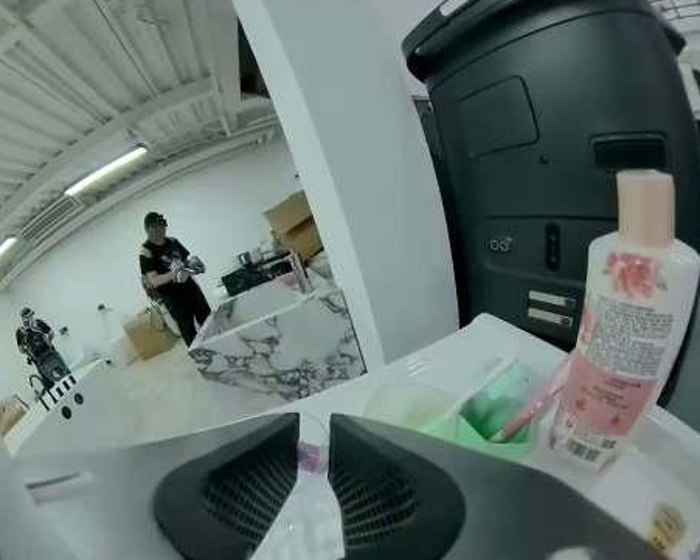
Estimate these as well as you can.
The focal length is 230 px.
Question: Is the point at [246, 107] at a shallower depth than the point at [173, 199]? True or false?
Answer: True

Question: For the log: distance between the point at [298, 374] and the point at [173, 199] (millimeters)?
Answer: About 3976 mm

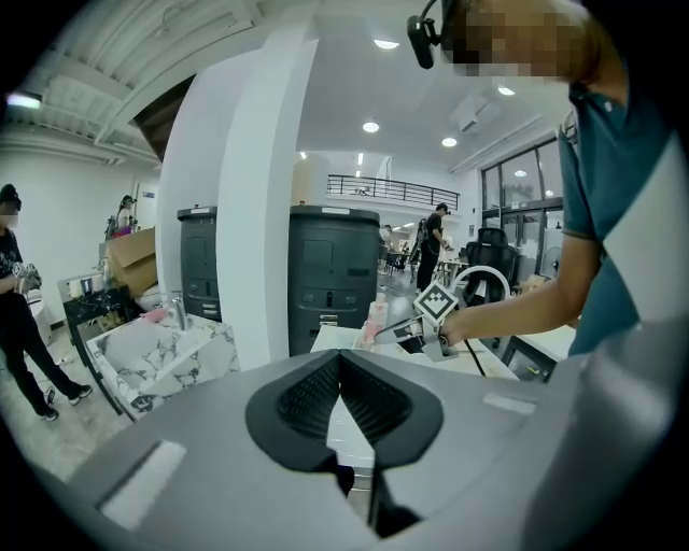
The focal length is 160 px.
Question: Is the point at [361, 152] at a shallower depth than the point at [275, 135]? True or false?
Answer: False

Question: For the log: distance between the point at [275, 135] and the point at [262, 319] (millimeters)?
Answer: About 678 mm

